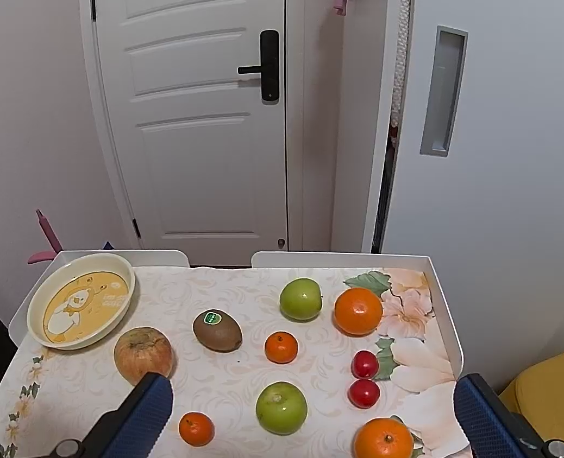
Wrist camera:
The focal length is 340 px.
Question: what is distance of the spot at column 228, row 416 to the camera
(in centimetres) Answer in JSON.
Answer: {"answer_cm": 31.4}

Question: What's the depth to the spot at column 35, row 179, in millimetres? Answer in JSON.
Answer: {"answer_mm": 902}

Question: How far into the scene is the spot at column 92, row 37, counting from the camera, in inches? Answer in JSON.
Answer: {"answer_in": 40.1}

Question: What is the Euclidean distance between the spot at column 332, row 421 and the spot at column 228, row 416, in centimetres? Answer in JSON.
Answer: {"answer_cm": 11.2}

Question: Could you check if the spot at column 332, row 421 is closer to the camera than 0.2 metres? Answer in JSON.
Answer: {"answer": false}

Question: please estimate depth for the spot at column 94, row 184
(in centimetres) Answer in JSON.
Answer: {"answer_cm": 126.7}

